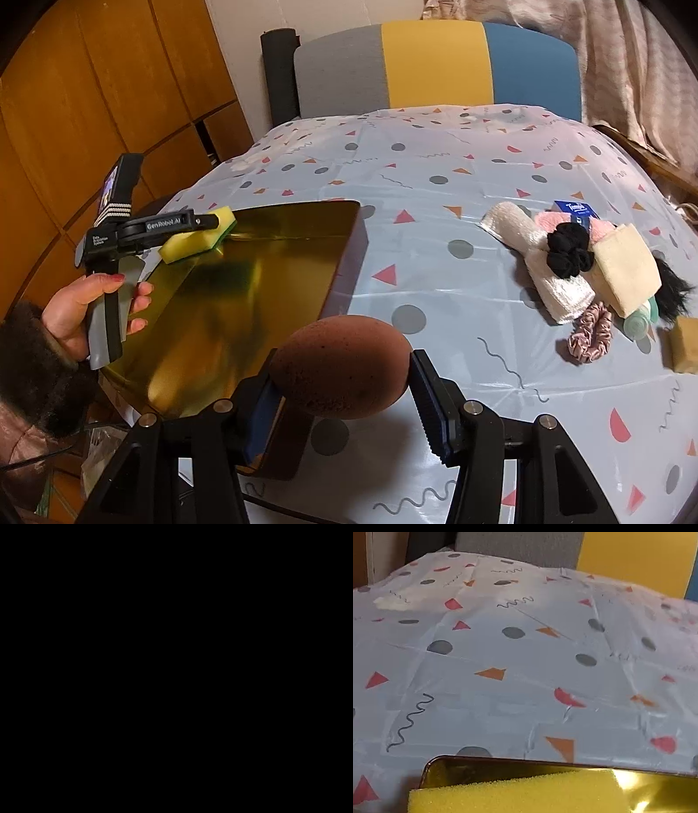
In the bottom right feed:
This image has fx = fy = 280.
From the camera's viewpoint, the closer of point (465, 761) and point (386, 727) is point (465, 761).
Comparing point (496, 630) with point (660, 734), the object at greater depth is point (496, 630).
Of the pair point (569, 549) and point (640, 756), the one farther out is point (569, 549).
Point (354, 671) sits 27.2cm from the camera.
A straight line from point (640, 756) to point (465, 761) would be 16.4cm long.
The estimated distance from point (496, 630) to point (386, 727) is 20.2cm.
